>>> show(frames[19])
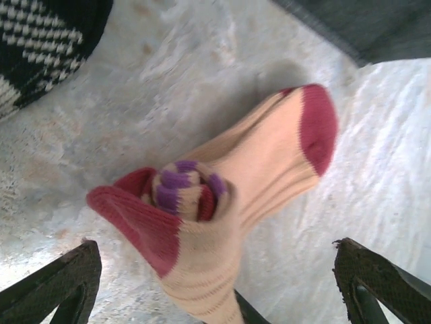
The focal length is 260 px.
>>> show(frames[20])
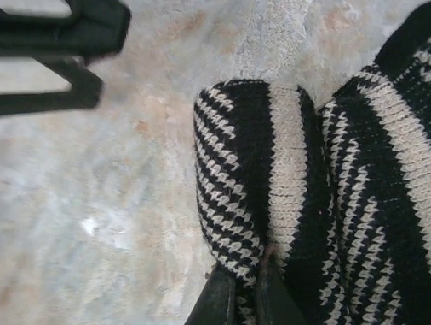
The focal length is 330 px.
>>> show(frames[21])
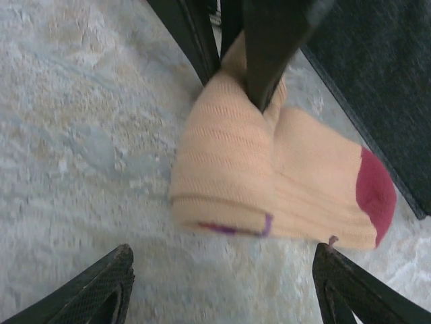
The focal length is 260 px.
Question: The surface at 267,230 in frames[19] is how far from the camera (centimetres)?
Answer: 20.4 cm

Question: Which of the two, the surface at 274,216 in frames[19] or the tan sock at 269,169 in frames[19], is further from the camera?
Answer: The surface at 274,216 in frames[19]

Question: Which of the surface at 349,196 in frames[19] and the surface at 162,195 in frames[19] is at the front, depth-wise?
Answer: The surface at 162,195 in frames[19]

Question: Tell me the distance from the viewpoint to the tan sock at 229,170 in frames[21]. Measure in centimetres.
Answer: 9.9 cm

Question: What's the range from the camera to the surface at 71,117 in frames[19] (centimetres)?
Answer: 11.2 cm

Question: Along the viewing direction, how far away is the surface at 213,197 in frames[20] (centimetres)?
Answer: 8.4 cm

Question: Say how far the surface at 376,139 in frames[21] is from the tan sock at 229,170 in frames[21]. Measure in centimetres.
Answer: 21.3 cm

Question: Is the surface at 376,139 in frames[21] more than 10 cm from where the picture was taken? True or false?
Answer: True

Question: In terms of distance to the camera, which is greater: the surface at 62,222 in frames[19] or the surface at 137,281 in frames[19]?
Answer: The surface at 137,281 in frames[19]

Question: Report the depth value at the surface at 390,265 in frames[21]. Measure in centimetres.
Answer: 20.1 cm

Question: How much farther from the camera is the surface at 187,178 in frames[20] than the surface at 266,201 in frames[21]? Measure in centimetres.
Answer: 4.3 cm

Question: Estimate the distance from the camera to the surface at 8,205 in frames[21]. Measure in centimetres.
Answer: 9.0 cm

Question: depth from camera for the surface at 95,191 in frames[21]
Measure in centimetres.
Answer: 10.7 cm

